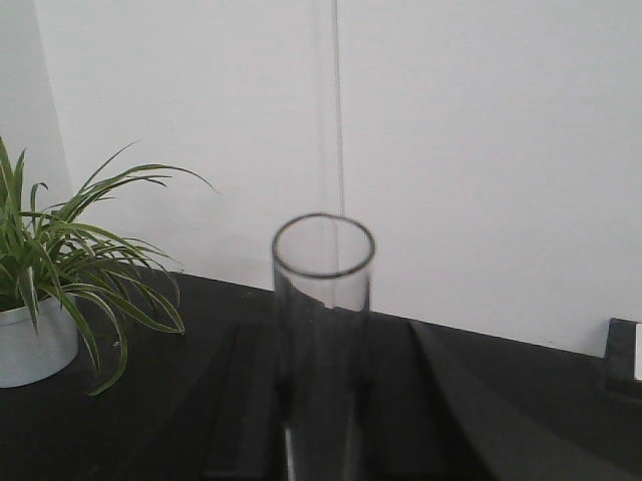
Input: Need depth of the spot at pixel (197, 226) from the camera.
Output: around 105.7 cm
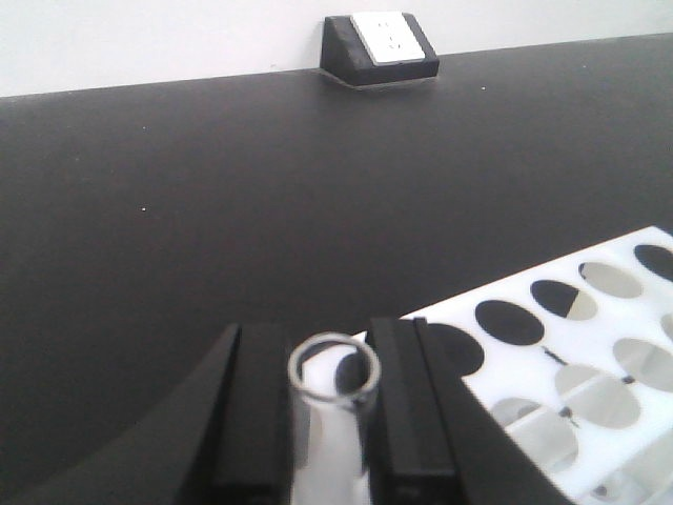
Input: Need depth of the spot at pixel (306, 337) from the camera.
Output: around 30.0 cm
